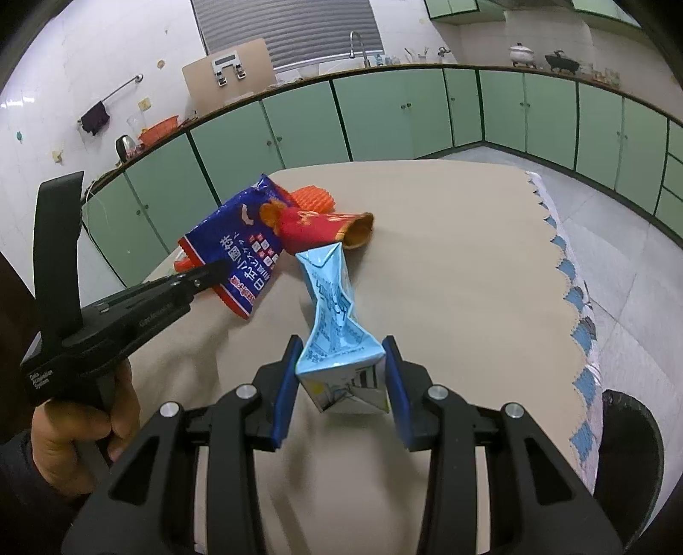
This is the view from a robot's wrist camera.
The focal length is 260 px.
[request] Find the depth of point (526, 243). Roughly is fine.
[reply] Roughly 21 centimetres.
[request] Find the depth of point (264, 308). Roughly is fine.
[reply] Roughly 23 centimetres.
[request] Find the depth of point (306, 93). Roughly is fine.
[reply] Roughly 122 centimetres.
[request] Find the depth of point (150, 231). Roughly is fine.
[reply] Roughly 124 centimetres.
